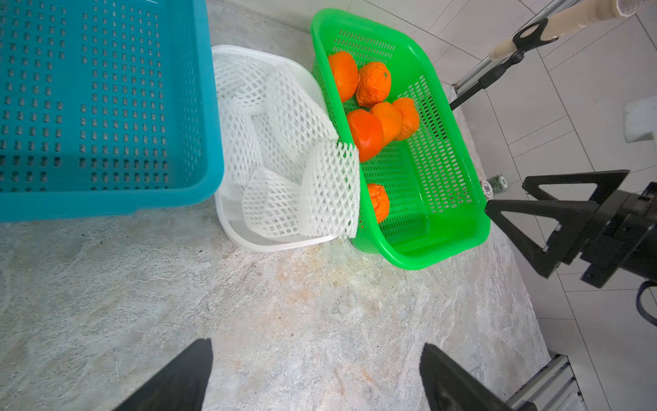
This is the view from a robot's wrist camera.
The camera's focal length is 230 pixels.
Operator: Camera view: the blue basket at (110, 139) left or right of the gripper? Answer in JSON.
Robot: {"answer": "left"}
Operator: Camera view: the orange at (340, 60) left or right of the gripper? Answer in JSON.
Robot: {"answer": "right"}
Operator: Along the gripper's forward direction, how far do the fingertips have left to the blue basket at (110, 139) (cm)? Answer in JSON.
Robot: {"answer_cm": 19.5}
